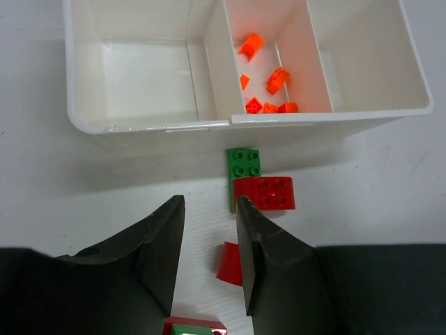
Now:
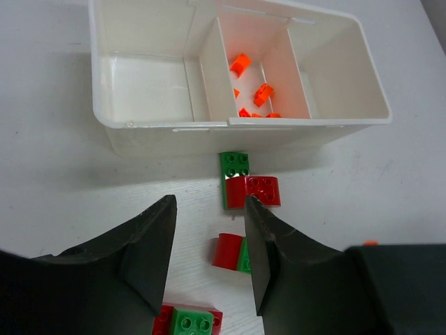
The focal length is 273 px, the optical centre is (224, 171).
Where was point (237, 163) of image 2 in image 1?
[247, 161]
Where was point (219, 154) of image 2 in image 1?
[226, 151]
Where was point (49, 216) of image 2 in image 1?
[39, 223]
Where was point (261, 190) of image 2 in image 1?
[273, 194]
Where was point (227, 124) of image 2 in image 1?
[229, 123]
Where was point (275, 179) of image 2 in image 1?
[289, 179]
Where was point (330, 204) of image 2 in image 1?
[353, 204]
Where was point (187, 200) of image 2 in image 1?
[189, 204]
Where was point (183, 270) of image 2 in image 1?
[185, 281]
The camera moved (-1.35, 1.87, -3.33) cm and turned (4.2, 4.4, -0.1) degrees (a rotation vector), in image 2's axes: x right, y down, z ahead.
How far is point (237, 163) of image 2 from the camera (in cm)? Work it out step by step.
Same point in image 1: (247, 161)
Lens distortion: small
With the camera's turn undone = (247, 161) rotated by (-4.2, -4.4, 0.1) degrees = (226, 181)
Shift in y = 181 − 163 = 18 px
Pixels from centre = 181 − 171 = 10 px
Depth = (focal length × move down − pixels from centre × move ahead) ÷ shift = (273 × 1.87 − 10 × (-3.33)) ÷ 18 = (510.51 − (-33.3)) ÷ 18 = 543.81 ÷ 18 = 30.2 cm
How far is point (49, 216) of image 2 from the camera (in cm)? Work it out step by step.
Same point in image 1: (39, 223)
Lens distortion: small
With the camera's turn undone = (39, 223) rotated by (-4.2, -4.4, 0.1) degrees = (3, 247)
Shift in x = 3 − 49 = -46 px
Pixels from centre = 3 − 224 = -221 px
Depth = (focal length × move right − pixels from centre × move ahead) ÷ shift = (273 × (-1.35) − (-221) × (-3.33)) ÷ (-46) = (-368.55 − 735.93) ÷ (-46) = -1104.48 ÷ (-46) = 24.0 cm
